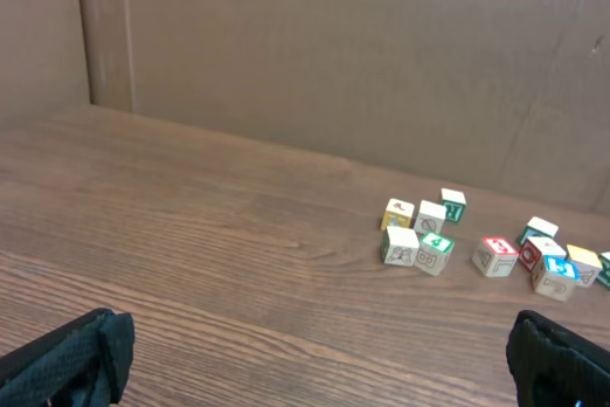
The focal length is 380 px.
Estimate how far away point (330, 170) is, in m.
0.58
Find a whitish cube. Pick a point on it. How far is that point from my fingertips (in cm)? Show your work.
Where the fingertips would meet: at (302, 331), depth ≈ 9.5 cm
Whitish cube: at (555, 277), depth ≈ 37.8 cm
Forward = object depth - fingertip depth = 37.8 - 9.5 = 28.3 cm
Right of the fingertips ≈ 25.2 cm
Down from the fingertips ≈ 4.7 cm
Distance = √(forward² + right² + down²) = √(28.3² + 25.2² + 4.7²) = 38.2 cm
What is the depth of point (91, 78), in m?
0.71
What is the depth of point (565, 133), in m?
0.54
